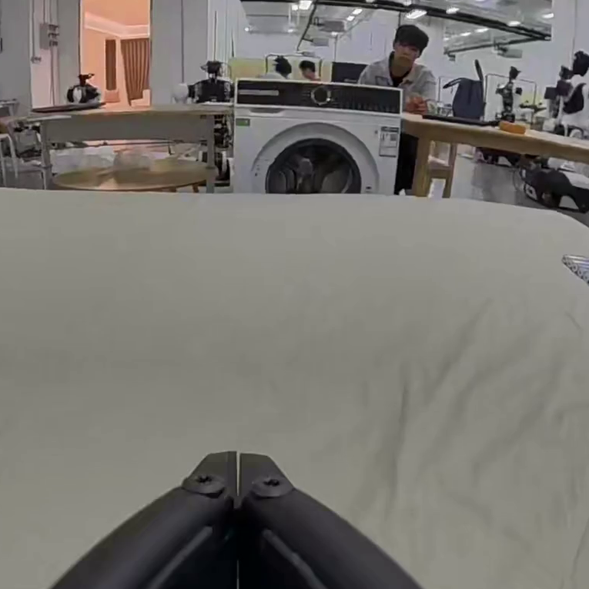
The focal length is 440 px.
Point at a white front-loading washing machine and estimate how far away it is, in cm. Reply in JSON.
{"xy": [300, 139], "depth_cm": 146.2}
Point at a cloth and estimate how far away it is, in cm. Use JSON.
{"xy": [526, 435], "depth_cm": 29.9}
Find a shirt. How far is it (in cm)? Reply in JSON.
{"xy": [418, 81], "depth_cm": 225.2}
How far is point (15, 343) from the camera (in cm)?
41.7
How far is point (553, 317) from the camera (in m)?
0.469
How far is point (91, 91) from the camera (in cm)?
350.9
